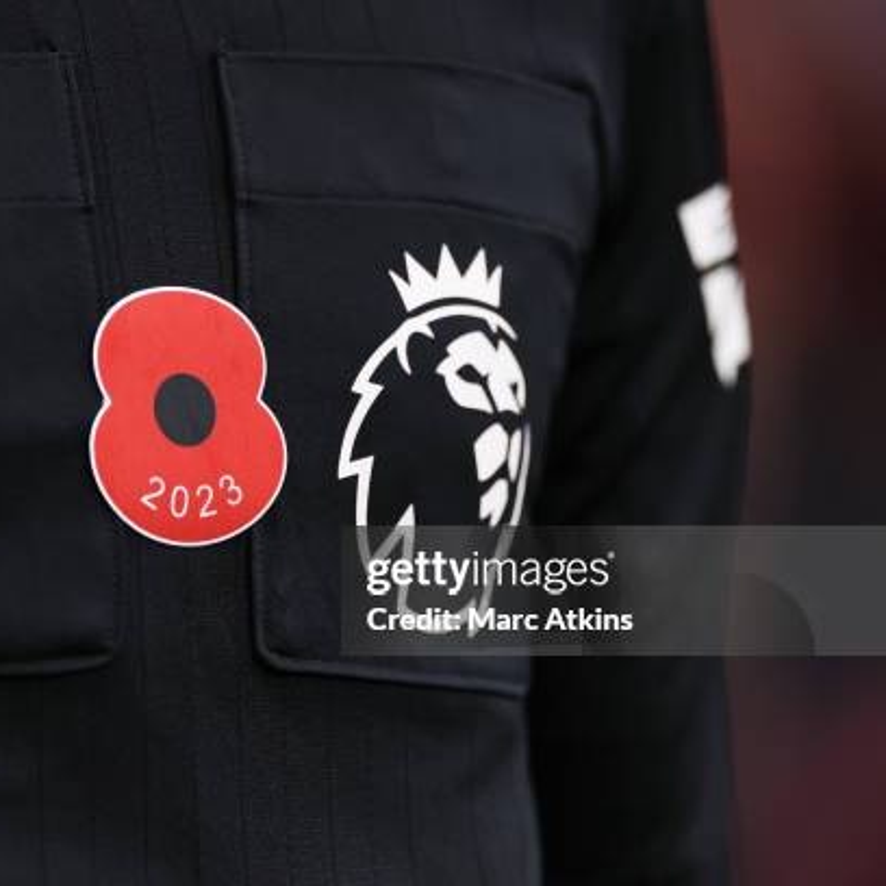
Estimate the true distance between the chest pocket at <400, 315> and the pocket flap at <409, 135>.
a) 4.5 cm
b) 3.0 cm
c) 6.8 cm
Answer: a
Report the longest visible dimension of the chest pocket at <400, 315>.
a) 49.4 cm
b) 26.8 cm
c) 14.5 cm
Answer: c
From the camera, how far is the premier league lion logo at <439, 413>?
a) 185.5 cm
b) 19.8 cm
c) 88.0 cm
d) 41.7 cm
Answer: c
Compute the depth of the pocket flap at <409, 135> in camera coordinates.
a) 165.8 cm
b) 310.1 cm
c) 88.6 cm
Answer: c
